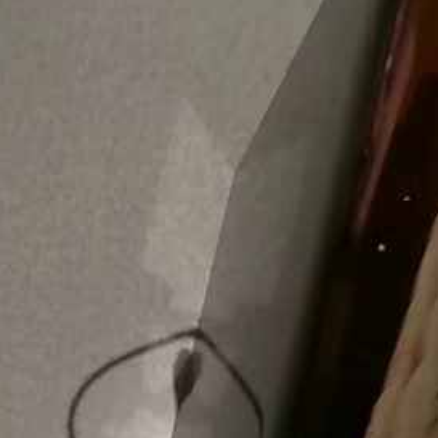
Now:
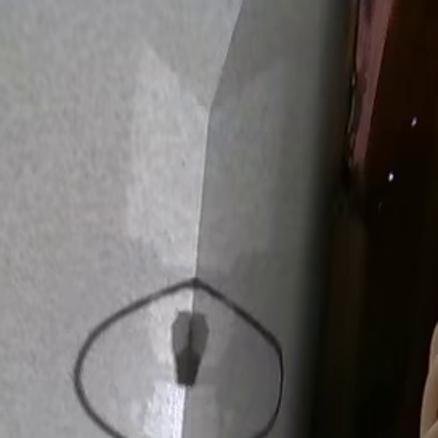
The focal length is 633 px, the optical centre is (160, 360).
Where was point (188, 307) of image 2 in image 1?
[189, 347]
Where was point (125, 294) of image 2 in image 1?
[132, 326]
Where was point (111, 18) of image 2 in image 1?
[158, 74]
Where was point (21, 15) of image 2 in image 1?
[77, 58]
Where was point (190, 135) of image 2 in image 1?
[213, 190]
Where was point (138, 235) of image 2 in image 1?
[152, 272]
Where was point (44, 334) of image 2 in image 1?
[50, 350]
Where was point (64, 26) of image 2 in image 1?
[115, 74]
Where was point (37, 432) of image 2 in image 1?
out of view
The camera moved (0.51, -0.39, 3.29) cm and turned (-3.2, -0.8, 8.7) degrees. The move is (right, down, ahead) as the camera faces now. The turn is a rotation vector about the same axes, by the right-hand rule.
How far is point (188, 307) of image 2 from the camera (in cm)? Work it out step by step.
Same point in image 1: (189, 347)
Lens distortion: small
With the camera's turn undone = (189, 347) rotated by (3.2, 0.8, -8.7) degrees = (193, 307)
Shift in x = 193 - 188 = 5 px, too small to triangulate
Depth ~ 49.8 cm
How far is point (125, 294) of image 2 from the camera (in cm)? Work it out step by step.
Same point in image 1: (132, 326)
Lens distortion: small
With the camera's turn undone = (132, 326) rotated by (3.2, 0.8, -8.7) degrees = (133, 295)
Shift in x = 133 - 125 = 8 px, too small to triangulate
Depth ~ 50.4 cm
